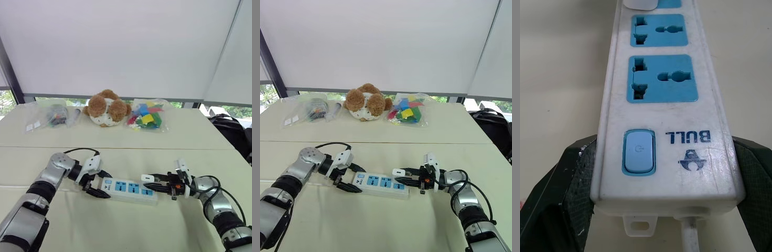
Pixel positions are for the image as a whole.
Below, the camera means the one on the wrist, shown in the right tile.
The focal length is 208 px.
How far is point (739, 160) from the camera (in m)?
0.079
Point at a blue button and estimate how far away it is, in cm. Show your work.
Pixel: (639, 152)
Edges: (625, 152), (653, 152)
Size in pixels = 653 - 625 = 28 px
True size ≈ 1.1 cm
Depth = focal length · true size / size in pixels = 208 · 1.1 / 28 = 8.2 cm
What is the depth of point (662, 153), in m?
0.077
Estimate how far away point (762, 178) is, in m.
0.065
